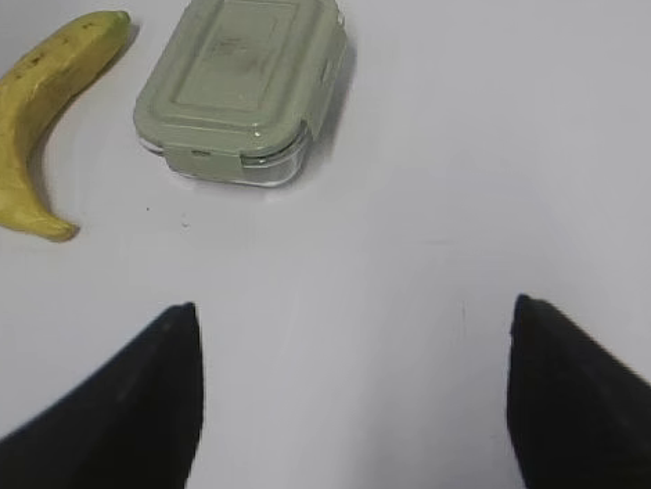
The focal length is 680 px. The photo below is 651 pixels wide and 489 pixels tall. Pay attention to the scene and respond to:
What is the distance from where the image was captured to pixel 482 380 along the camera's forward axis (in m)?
0.348

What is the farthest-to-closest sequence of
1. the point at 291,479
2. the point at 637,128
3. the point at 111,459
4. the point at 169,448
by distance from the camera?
the point at 637,128 > the point at 291,479 > the point at 169,448 > the point at 111,459

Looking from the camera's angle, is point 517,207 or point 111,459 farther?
point 517,207

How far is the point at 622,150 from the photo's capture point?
0.414 meters

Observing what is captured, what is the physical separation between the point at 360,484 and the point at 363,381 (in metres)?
0.050

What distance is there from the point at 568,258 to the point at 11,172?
33.1 centimetres

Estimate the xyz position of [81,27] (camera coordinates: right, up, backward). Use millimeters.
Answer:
(-169, 151, -475)

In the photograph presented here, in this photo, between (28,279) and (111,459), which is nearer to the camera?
(111,459)

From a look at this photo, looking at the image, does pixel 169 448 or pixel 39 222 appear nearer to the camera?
pixel 169 448

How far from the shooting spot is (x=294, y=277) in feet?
1.288

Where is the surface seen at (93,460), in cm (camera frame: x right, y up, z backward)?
(-2.5, -2.4, -7.8)

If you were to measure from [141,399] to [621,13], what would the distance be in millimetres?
491

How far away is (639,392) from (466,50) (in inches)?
16.65

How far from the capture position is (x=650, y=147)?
413 millimetres

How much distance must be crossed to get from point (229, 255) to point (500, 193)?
16.7 centimetres

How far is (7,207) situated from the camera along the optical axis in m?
0.411

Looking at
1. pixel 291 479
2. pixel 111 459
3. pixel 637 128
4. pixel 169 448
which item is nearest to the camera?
pixel 111 459

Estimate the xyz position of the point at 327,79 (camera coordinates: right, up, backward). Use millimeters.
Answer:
(1, 100, -408)

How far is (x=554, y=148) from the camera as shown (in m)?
0.420

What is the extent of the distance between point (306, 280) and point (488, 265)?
104mm

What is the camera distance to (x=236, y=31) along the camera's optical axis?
0.419 metres

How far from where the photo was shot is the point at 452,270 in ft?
1.256

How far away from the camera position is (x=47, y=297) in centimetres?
40.4
